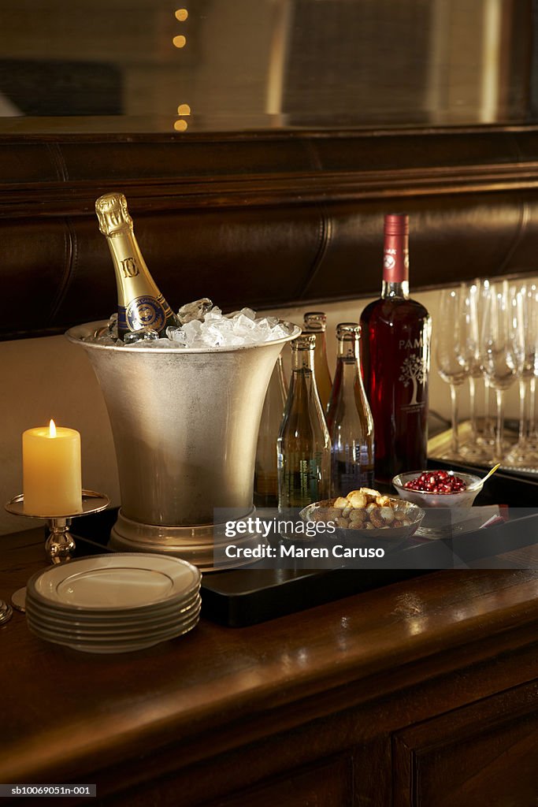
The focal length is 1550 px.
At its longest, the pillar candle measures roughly 0.09 m.
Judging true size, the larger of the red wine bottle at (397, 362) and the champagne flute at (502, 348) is the red wine bottle.
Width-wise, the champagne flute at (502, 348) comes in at 0.06 m.
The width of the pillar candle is 0.06 m.
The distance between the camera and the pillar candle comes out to 1.51 m.
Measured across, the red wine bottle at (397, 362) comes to 0.08 m.
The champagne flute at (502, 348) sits 2.04 m from the camera.
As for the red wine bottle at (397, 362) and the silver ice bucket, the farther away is the red wine bottle.
